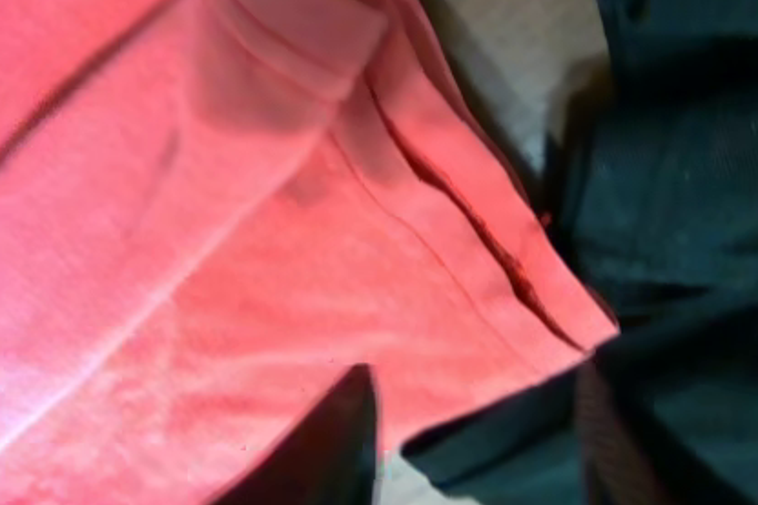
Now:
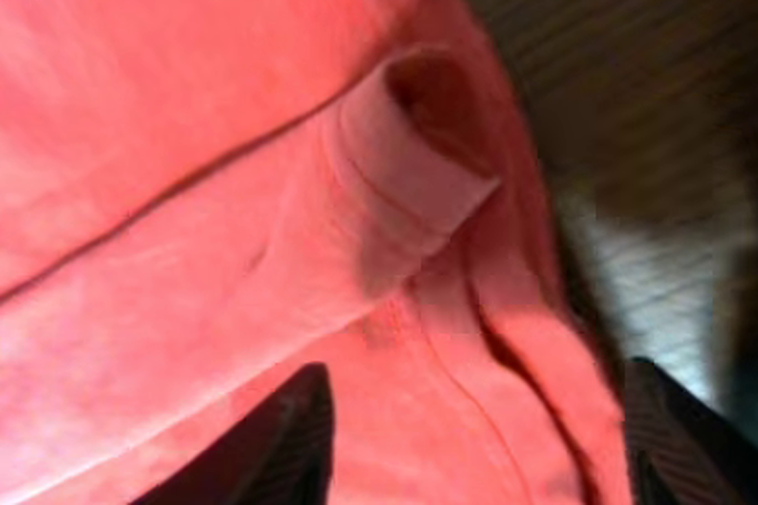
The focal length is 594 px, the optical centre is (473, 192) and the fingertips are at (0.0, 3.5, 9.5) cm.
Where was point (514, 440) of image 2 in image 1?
[450, 256]
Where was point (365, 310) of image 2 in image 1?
[294, 168]
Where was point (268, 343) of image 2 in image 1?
[205, 228]
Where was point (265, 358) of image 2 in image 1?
[204, 243]
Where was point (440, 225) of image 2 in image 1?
[348, 65]
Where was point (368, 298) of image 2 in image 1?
[295, 154]
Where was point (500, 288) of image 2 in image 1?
[411, 114]
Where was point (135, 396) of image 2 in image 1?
[78, 323]
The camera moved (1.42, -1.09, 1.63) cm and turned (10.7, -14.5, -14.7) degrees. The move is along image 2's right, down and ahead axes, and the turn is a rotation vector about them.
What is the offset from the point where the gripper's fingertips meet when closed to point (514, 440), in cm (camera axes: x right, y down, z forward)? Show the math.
In image 1: (450, 256)
Lens distortion: small
With the camera's turn undone = (450, 256) rotated by (-10.7, 14.5, 14.7) degrees = (572, 385)
Shift in x = 572 - 514 = 58 px
Pixels from centre = 572 - 473 = 99 px
Depth = (focal length * move right - pixels from centre * move ahead) / shift = (594 * 1.42 - 99 * 1.63) / 58 = (843.48 - 161.37) / 58 = 682.11 / 58 = 11.8 cm
Right of the camera = (x - centre x) * depth / focal length = (514 - 473) * 11.8 / 594 = 0.8 cm
Down from the camera = (y - centre y) * depth / focal length = (440 - 192) * 11.8 / 594 = 4.9 cm
From the fingertips = (right, down, depth) - fingertips = (0.8, 4.9, 11.8) - (0.0, 3.5, 9.5) = (0.8, 1.4, 2.3) cm
Between the fingers? no
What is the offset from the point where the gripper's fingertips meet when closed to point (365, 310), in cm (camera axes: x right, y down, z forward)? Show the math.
In image 1: (294, 168)
Lens distortion: small
With the camera's turn undone = (294, 168) rotated by (-10.7, 14.5, 14.7) degrees = (445, 253)
Shift in x = 445 - 365 = 80 px
Pixels from centre = 445 - 473 = -28 px
Depth = (focal length * move right - pixels from centre * move ahead) / shift = (594 * 1.42 - (-28) * 1.63) / 80 = (843.48 - (-45.64)) / 80 = 889.12 / 80 = 11.1 cm
Right of the camera = (x - centre x) * depth / focal length = (365 - 473) * 11.1 / 594 = -2.0 cm
Down from the camera = (y - centre y) * depth / focal length = (310 - 192) * 11.1 / 594 = 2.2 cm
From the fingertips = (right, down, depth) - fingertips = (-2.0, 2.2, 11.1) - (0.0, 3.5, 9.5) = (-2.0, -1.3, 1.6) cm
Between the fingers? no
